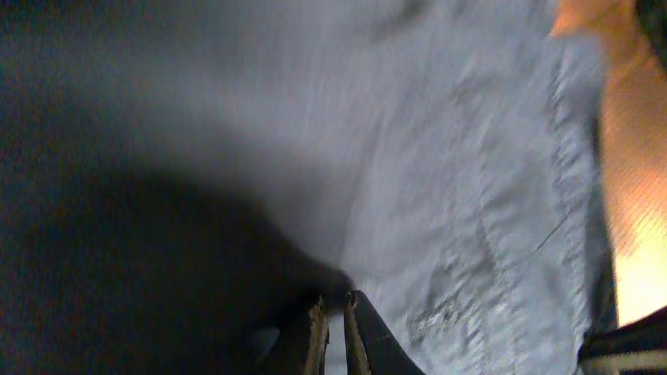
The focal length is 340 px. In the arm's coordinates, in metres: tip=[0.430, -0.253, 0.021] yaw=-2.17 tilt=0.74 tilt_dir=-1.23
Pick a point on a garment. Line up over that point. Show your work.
Garment: at (394, 114)
Where the gripper would land: (317, 301)
Error right in the picture ≈ 0.028 m
Error up in the picture ≈ 0.064 m
Picture right, in the arm's axes = (cos(yaw), sin(yaw)) = (cos(-2.17), sin(-2.17)) = (-0.564, -0.826)
Picture up, in the arm's axes = (-sin(yaw), cos(yaw)) = (0.826, -0.564)
Move = error right × picture right + error up × picture up = 0.028 × (-0.564, -0.826) + 0.064 × (0.826, -0.564) = (0.037, -0.059) m
New position = tip + move = (0.430, -0.253) + (0.037, -0.059) = (0.467, -0.312) m
Length of the move = √(0.037² + (-0.059)²) = 0.070 m
Lined up before moving (within 0.02 m)? 0.070 ≥ 0.02, so no
